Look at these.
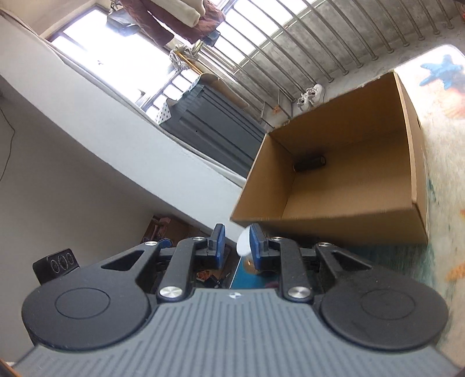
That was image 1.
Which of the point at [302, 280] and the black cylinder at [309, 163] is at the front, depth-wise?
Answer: The point at [302, 280].
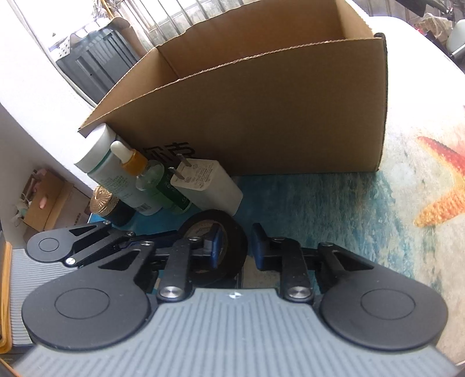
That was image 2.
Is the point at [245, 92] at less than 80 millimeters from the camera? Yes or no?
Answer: No.
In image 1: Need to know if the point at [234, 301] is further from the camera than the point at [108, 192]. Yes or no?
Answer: No.
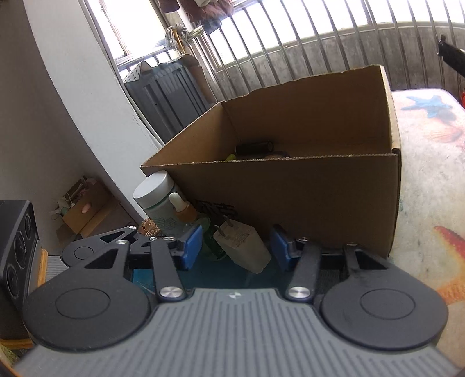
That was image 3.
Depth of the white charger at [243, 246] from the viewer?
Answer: 192 millimeters.
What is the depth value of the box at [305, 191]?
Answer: 145 millimeters.
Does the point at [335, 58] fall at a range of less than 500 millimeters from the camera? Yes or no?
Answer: No.
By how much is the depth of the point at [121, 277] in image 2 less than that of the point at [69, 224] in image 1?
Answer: 1148 millimeters.
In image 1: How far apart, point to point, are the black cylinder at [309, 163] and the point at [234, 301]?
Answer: 470 millimeters.
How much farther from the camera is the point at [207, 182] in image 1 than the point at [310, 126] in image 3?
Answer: 857 millimeters.
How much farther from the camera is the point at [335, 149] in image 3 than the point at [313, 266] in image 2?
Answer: 251 millimeters.
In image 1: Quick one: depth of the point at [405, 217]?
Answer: 164 millimeters.
